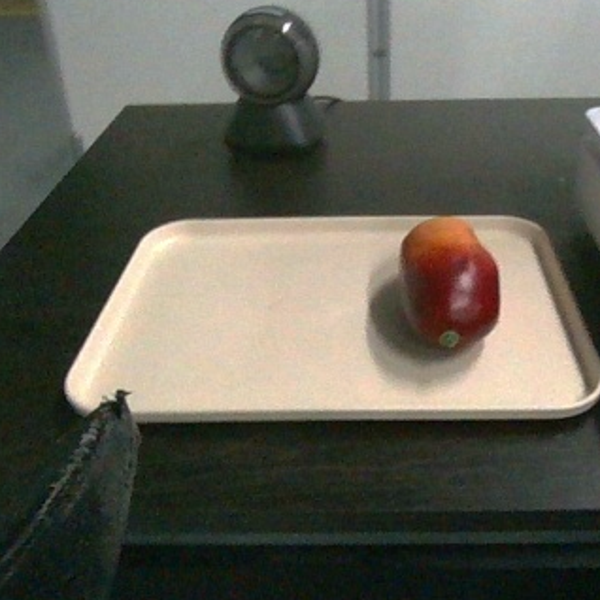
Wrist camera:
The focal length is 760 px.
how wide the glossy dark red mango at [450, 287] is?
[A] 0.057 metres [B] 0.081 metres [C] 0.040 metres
A
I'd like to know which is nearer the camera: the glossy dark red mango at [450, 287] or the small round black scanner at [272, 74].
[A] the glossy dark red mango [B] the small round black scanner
A
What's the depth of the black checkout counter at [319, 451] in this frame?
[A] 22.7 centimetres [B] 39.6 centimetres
B
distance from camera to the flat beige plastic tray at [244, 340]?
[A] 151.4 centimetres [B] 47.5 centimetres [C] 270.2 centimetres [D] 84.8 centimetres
B
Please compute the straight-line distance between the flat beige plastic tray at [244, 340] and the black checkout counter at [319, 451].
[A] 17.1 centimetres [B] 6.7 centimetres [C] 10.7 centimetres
C
